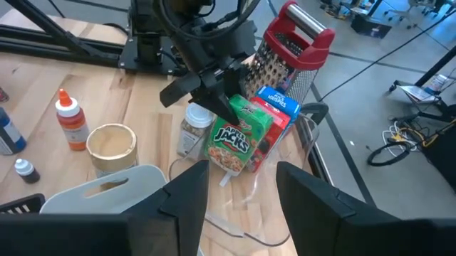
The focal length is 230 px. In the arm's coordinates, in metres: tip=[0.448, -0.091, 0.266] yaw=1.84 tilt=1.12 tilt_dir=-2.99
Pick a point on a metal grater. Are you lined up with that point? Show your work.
Metal grater: pixel (288, 60)
Spot straight below the gripper: below the image
Gap right in the image ≈ 0.118 m
Gap up in the image ≈ 0.293 m
Image right, in the arm's axes = (cos(yaw), sin(yaw)) = (cos(1.84), sin(1.84)) = (-0.266, 0.964)
Image up, in the arm's axes = (-sin(yaw), cos(yaw)) = (-0.964, -0.266)
Move = gap right · image right + gap up · image up = 0.118 · (-0.266, 0.964) + 0.293 · (-0.964, -0.266) = (-0.314, 0.036) m
Target = tip + move = (0.448, -0.091) + (-0.314, 0.036) = (0.134, -0.055) m
Length of the move = √((-0.314)² + 0.036²) = 0.316 m
Lined up (within 0.02 m)? 0.316 ≥ 0.02, so no
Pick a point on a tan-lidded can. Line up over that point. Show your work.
Tan-lidded can: pixel (111, 139)
Spot straight below the gripper: below the image
Gap right in the image ≈ -0.122 m
Gap up in the image ≈ 0.131 m
Image right, in the arm's axes = (cos(yaw), sin(yaw)) = (cos(1.84), sin(1.84)) = (-0.266, 0.964)
Image up, in the arm's axes = (-sin(yaw), cos(yaw)) = (-0.964, -0.266)
Move = gap right · image right + gap up · image up = -0.122 · (-0.266, 0.964) + 0.131 · (-0.964, -0.266) = (-0.094, -0.152) m
Target = tip + move = (0.448, -0.091) + (-0.094, -0.152) = (0.354, -0.243) m
Length of the move = √((-0.094)² + (-0.152)²) = 0.179 m
Lined up already (within 0.02 m)? 0.179 ≥ 0.02, so no
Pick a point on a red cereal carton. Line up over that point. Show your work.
Red cereal carton: pixel (281, 118)
Spot straight below the gripper: below the image
Gap right in the image ≈ 0.112 m
Gap up in the image ≈ 0.203 m
Image right, in the arm's axes = (cos(yaw), sin(yaw)) = (cos(1.84), sin(1.84)) = (-0.266, 0.964)
Image up, in the arm's axes = (-sin(yaw), cos(yaw)) = (-0.964, -0.266)
Move = gap right · image right + gap up · image up = 0.112 · (-0.266, 0.964) + 0.203 · (-0.964, -0.266) = (-0.225, 0.054) m
Target = tip + move = (0.448, -0.091) + (-0.225, 0.054) = (0.223, -0.037) m
Length of the move = √((-0.225)² + 0.054²) = 0.231 m
Lined up already (within 0.02 m)? 0.231 ≥ 0.02, so no
